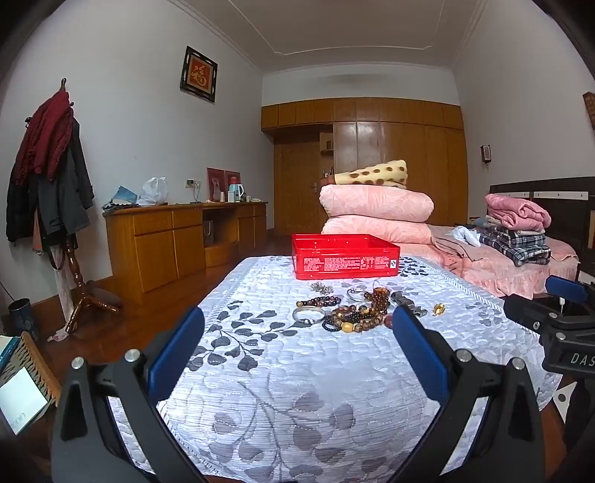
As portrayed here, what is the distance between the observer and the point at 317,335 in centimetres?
27.7

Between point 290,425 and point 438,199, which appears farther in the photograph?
point 438,199

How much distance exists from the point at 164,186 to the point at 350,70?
3.748 meters

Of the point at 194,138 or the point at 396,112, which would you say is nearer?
the point at 194,138

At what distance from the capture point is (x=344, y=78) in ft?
10.806

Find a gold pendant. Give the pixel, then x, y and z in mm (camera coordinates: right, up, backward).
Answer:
[439,308], at (232, -107, -317)

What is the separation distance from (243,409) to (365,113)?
4108mm

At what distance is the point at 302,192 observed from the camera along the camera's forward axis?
4.379m

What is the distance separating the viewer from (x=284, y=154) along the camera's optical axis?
439.6 centimetres

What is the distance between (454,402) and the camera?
0.133 feet

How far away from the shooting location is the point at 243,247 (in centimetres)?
272.4

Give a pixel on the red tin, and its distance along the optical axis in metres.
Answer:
(346, 256), 0.491 metres

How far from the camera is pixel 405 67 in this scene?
289.1cm

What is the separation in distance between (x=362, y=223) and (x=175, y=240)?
141.6 cm

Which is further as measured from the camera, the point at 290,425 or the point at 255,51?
the point at 255,51

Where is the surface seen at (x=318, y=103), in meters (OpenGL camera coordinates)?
(0.334, 2.502, -3.514)

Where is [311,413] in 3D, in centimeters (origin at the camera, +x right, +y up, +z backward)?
(1.0, -14.2, -15.3)

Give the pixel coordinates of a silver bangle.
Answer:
(308, 315)

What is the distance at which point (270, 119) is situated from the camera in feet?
12.540

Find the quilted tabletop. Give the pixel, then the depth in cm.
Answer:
[260, 372], 20.4 cm

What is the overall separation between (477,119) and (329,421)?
394.1 cm
